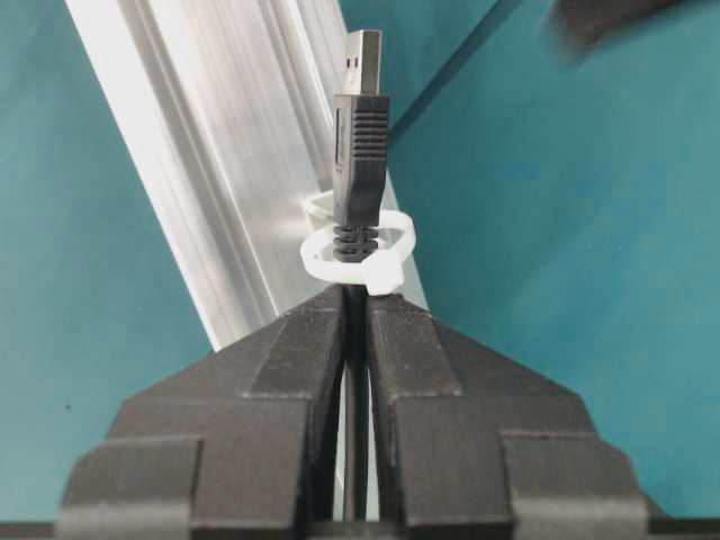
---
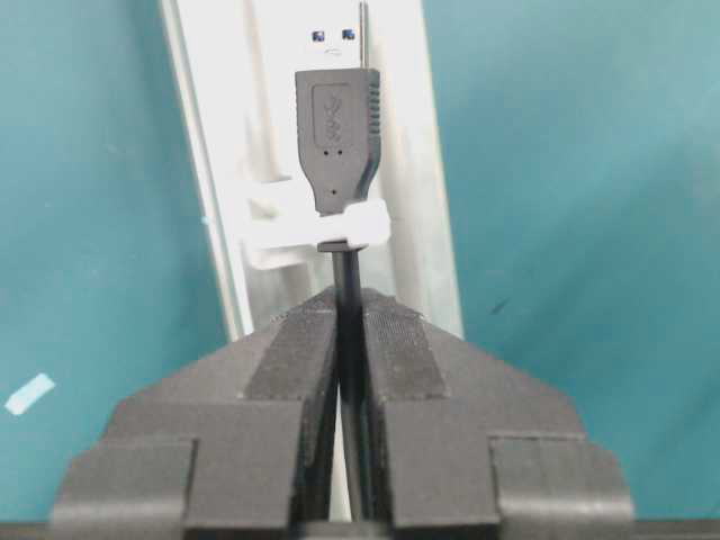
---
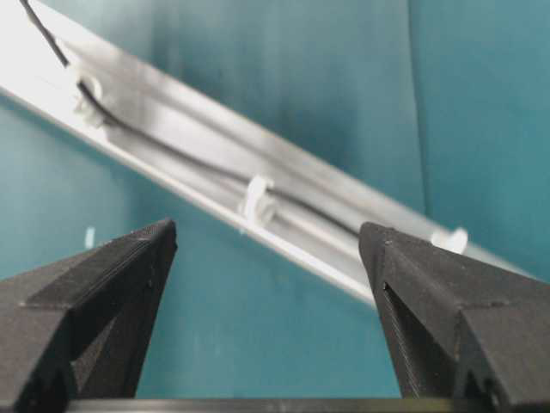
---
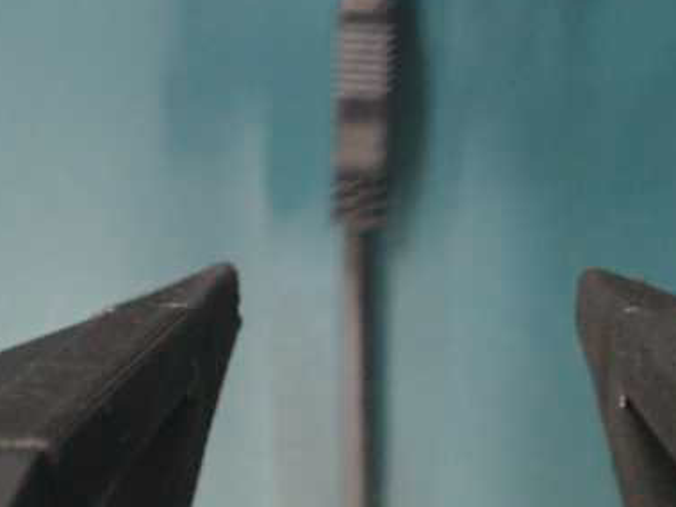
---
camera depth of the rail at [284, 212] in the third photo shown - 34.3 centimetres
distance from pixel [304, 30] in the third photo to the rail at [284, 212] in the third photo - 13.8 centimetres
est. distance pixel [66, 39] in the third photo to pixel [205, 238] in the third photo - 15.8 centimetres
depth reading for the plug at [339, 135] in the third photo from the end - 11.8 centimetres
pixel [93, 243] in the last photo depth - 18.8 centimetres
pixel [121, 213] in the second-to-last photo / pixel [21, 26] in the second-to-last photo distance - 13.8 centimetres
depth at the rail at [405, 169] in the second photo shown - 19.6 centimetres
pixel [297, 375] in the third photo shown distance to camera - 34.7 centimetres
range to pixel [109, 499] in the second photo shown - 7.9 centimetres
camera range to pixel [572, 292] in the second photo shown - 24.6 centimetres
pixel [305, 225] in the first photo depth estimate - 18.9 centimetres
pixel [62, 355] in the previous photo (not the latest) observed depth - 9.0 centimetres
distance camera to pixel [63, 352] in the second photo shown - 18.7 centimetres
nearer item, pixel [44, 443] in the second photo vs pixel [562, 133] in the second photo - pixel [44, 443] in the second photo
